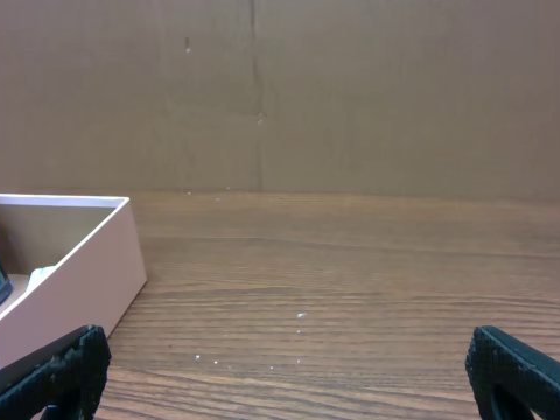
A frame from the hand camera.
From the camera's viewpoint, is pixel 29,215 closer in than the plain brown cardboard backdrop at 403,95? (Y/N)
Y
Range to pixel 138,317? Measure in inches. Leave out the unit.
15
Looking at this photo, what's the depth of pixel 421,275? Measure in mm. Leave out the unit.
424
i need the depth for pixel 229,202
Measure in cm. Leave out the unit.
61
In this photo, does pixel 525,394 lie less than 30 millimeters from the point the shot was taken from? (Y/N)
N
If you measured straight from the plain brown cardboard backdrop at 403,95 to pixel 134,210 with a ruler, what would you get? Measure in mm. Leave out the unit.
438
